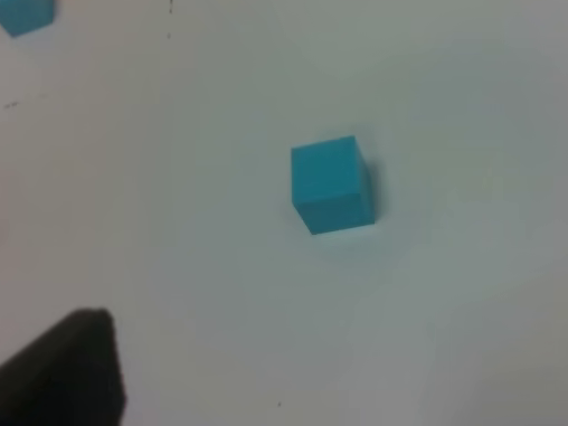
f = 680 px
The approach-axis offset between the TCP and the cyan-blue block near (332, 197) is 9.0 inches.
